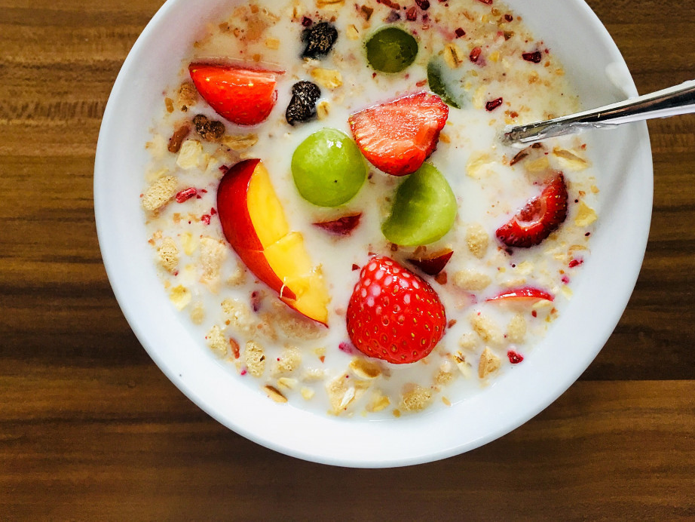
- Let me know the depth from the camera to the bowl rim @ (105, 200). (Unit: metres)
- 0.233 metres
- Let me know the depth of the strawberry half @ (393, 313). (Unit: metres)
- 0.238 metres
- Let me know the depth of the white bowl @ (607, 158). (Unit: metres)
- 0.244 metres
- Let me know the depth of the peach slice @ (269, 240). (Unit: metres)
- 0.243 metres
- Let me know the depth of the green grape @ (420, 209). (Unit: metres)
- 0.241 metres
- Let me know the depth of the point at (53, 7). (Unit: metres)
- 0.259 metres
